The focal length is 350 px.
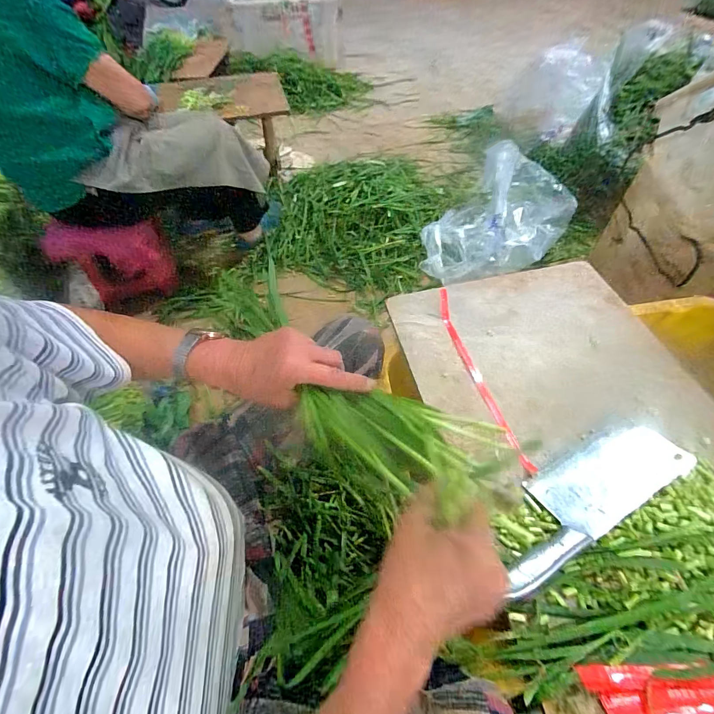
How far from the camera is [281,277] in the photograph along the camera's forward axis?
127.5 cm

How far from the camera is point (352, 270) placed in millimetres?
1265

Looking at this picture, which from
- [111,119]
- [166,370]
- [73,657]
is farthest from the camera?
[111,119]

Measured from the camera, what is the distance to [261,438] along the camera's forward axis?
1.634 feet

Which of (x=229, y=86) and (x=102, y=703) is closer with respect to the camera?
(x=102, y=703)

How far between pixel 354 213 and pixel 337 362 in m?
1.11

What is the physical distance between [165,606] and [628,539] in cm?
47.4

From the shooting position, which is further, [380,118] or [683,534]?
[380,118]

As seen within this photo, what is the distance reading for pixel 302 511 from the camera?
52.3 cm

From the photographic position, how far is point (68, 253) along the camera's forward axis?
3.261 feet

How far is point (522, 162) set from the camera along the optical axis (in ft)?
4.34

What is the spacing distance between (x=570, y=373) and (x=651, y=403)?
0.372 ft

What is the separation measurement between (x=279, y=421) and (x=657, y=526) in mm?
483

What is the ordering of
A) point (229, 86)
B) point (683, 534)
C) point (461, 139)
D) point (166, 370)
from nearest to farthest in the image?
point (166, 370), point (683, 534), point (229, 86), point (461, 139)

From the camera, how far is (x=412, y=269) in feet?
4.12

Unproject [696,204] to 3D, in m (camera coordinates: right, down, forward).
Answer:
(0.801, -0.361, 0.851)

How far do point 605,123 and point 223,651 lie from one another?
1858 mm

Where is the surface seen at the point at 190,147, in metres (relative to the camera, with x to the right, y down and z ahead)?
(-0.449, -0.563, 0.943)

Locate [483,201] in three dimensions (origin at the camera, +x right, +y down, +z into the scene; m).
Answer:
(0.530, -0.657, 1.504)

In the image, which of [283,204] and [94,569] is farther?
[283,204]

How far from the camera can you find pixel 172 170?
3.118 feet

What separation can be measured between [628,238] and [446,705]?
47.99 inches

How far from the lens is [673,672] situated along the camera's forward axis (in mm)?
341
